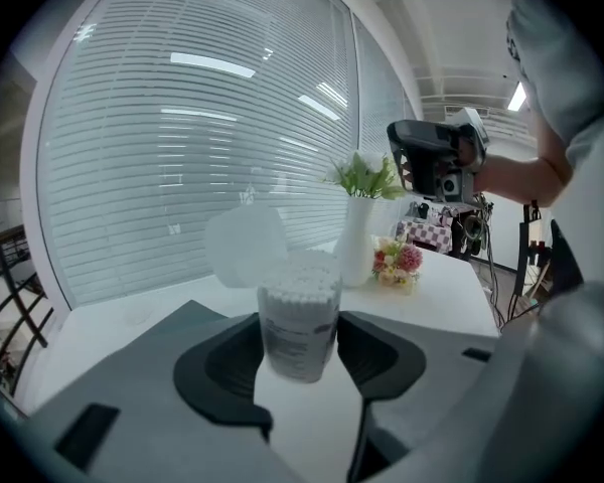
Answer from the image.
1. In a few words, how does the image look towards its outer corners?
Dark and blurry, with fisheye distortion.
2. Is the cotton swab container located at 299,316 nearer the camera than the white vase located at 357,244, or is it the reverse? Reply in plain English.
Between the cotton swab container located at 299,316 and the white vase located at 357,244, the one that comes first in depth is the cotton swab container.
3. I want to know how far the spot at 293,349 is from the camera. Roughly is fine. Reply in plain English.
Measured from the camera, the spot at 293,349 is 3in away.
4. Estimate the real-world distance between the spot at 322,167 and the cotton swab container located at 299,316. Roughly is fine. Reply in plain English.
Straight-line distance, the spot at 322,167 to the cotton swab container located at 299,316: 24in.
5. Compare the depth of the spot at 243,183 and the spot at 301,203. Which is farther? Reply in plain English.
Seen from the camera, of the spot at 243,183 and the spot at 301,203 the further one is the spot at 301,203.
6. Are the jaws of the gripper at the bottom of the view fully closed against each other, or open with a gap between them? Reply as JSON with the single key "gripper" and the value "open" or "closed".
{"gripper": "open"}
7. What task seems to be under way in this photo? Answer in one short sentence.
A gripper is handling a clear container of white sticks at a white table.
